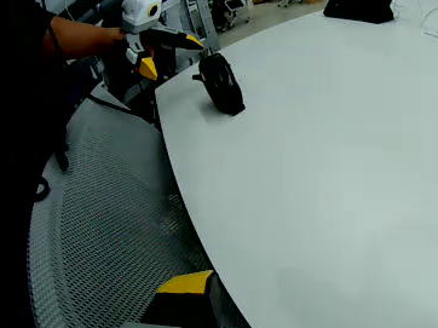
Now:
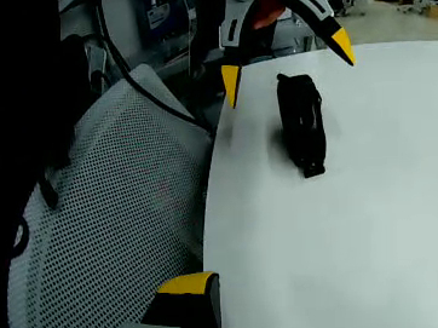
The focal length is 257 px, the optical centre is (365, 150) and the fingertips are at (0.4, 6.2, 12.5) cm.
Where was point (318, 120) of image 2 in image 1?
[232, 77]
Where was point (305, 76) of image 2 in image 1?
[215, 54]
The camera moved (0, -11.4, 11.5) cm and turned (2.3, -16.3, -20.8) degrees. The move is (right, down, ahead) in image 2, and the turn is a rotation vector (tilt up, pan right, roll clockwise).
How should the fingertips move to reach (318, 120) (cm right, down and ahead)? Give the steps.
Same point in image 1: (232, 77)
Lens distortion: too large to triangulate
Depth by eye ≈ 27.1 cm
Right of the camera = (x - centre x) · depth / focal length = (318 - 365) · 27.1 / 257 = -5.0 cm
Down from the camera = (y - centre y) · depth / focal length = (120 - 150) · 27.1 / 257 = -3.2 cm
Offset = (right, down, depth) - fingertips = (-5.0, -3.2, 27.1) - (0.4, 6.2, 12.5) = (-5.4, -9.4, 14.6) cm
Would the fingertips close on that exact spot? no
